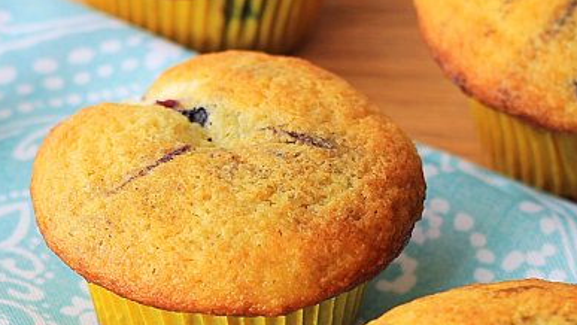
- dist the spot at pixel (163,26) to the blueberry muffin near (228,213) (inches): 5.2
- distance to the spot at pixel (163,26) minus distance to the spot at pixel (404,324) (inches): 5.8
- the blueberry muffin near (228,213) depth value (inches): 18.9
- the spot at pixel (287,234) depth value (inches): 18.8
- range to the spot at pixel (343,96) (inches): 20.4
